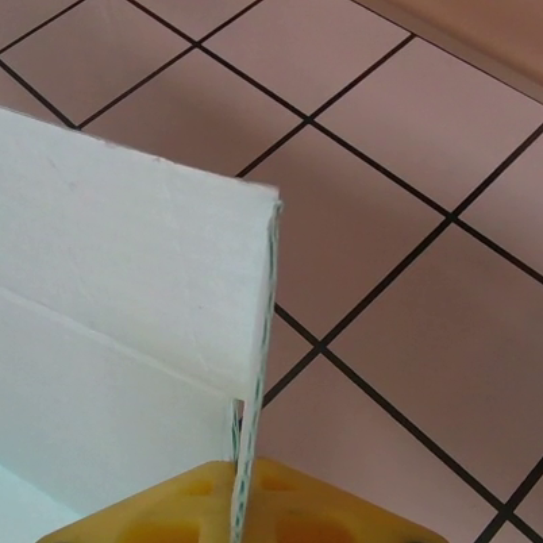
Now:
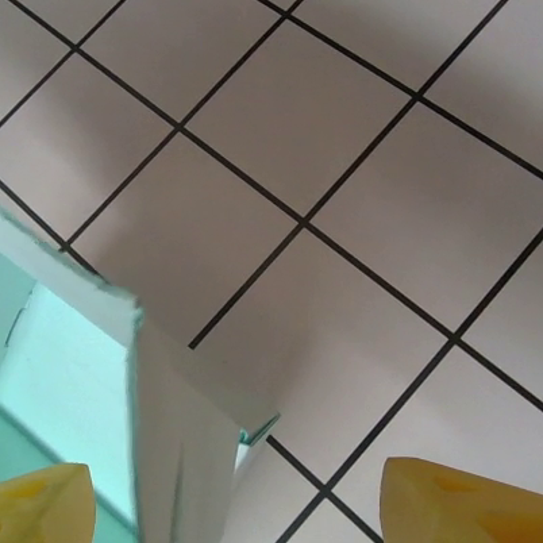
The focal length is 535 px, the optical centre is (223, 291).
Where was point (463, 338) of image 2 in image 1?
[517, 512]
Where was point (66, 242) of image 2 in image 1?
hidden
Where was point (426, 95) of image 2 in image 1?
[460, 217]
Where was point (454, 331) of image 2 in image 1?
[504, 500]
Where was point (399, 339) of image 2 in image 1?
[434, 506]
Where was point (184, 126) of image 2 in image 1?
hidden
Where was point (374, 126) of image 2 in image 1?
[403, 245]
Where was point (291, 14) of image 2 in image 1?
[313, 121]
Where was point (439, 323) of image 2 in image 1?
[484, 489]
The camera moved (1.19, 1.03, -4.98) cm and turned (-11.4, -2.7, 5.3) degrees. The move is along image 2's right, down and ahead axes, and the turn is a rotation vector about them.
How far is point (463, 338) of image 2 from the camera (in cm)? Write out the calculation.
In image 1: (517, 512)
Lens distortion: small
Corrected for the turn = (517, 512) rotated by (11.4, 2.7, -5.3) degrees = (547, 372)
Disparity in x = 547 - 463 = 84 px
Pixels from centre = 547 - 223 = 324 px
Depth = (focal length * move right - pixels from centre * move ahead) / disparity = (535 * 1.19 - 324 * (-4.98)) / 84 = (636.65 - (-1613.52)) / 84 = 2250.17 / 84 = 26.8 cm
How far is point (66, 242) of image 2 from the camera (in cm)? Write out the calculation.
In image 1: hidden, so can't triangulate
Estimated depth ≈ 32.0 cm
